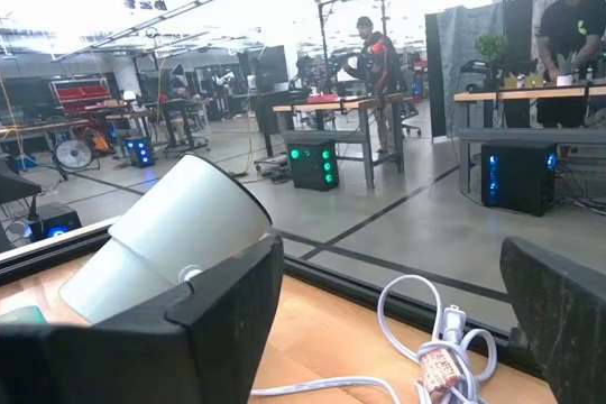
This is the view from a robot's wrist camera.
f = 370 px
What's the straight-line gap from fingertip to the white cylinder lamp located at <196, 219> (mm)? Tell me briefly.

It's 223 millimeters.

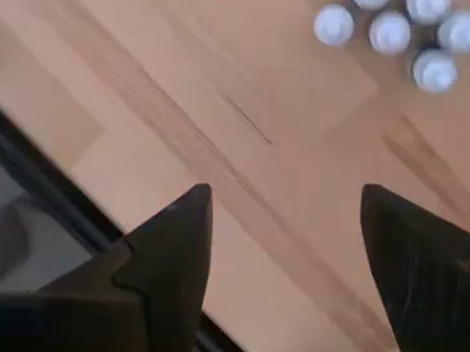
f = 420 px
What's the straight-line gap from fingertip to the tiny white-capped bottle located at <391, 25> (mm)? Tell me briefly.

It's 105 millimeters.

